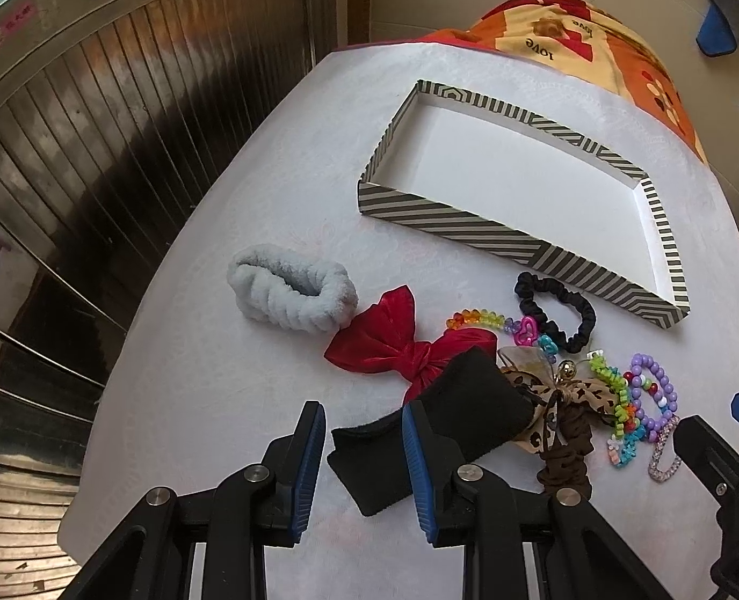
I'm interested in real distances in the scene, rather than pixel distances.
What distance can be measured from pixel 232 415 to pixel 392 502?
0.11m

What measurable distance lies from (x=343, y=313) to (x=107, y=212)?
0.29 meters

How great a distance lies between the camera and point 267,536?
6.0 cm

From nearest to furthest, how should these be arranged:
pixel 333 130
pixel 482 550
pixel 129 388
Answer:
pixel 482 550
pixel 129 388
pixel 333 130

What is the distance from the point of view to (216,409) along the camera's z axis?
0.19 meters

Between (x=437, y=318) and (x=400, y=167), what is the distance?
16.0 cm

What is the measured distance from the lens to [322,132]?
12.85 inches

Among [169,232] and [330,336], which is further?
[169,232]

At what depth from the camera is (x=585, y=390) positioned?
181mm

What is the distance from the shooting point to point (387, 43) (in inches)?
15.83

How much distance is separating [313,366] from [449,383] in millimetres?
91

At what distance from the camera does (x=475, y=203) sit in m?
0.28

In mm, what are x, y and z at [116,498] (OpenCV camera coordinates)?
(-182, 138, 151)

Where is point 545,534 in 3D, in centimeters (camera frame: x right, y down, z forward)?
(4.4, 5.7, 5.8)

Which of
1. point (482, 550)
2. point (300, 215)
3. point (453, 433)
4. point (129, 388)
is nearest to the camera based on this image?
point (482, 550)

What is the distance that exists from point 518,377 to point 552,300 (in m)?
0.10

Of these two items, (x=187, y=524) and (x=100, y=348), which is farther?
(x=100, y=348)

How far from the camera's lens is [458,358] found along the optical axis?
0.530 feet

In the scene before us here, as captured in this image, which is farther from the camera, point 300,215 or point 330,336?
point 300,215

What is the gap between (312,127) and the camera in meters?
0.33

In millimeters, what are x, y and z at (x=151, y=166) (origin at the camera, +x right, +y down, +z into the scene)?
(-253, -163, 303)

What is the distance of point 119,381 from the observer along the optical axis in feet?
0.63

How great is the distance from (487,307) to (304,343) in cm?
13.4
